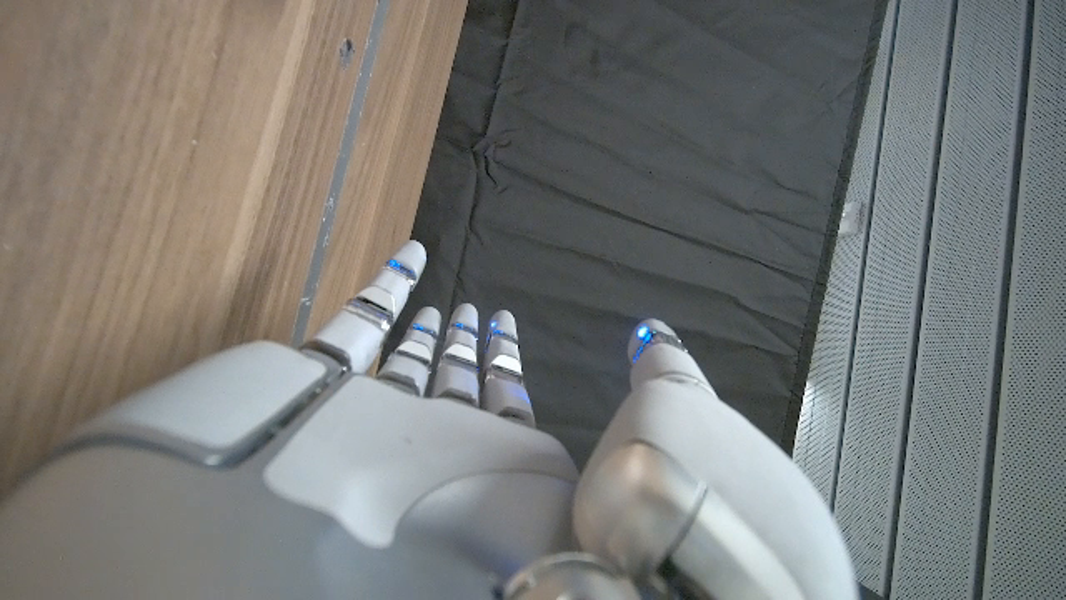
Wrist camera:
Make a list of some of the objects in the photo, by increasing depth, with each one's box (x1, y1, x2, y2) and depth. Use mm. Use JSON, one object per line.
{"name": "wooden panel", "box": [308, 0, 466, 335], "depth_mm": 345}
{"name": "black fabric sheet", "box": [391, 0, 883, 463], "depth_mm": 692}
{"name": "perforated metal panel", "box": [834, 0, 954, 593], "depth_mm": 1223}
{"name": "perforated metal panel", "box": [793, 0, 898, 503], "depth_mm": 1418}

